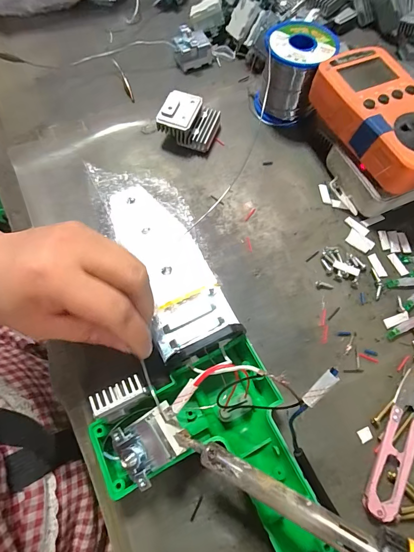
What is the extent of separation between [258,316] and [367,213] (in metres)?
0.135

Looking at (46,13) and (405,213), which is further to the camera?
(46,13)

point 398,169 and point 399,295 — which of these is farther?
point 399,295

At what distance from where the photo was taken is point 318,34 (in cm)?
29.0

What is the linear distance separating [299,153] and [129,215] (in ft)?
0.589

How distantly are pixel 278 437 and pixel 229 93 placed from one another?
331 millimetres

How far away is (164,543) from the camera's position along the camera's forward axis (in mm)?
200

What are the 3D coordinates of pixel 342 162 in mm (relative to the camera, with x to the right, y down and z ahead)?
(119, -100, 282)

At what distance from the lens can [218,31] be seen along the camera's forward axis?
374 millimetres

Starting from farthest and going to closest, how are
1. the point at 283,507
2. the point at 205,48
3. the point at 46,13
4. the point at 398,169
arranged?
the point at 46,13, the point at 205,48, the point at 398,169, the point at 283,507

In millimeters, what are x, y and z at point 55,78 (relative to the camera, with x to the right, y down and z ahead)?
(-164, -213, 345)

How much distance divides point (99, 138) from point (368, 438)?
33.8cm

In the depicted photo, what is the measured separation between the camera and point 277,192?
0.299 meters

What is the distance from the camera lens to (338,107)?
0.262m

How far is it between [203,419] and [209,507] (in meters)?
0.054

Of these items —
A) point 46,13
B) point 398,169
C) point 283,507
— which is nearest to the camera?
point 283,507

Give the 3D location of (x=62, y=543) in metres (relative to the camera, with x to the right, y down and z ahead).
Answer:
(-0.112, 0.208, 0.249)

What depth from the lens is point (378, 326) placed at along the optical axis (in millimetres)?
252

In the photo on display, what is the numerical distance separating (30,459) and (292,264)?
256mm

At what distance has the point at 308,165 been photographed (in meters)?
0.310

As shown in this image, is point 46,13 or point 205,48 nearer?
point 205,48

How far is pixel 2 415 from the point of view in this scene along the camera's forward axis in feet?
0.792

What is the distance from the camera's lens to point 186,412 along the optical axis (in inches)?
8.53
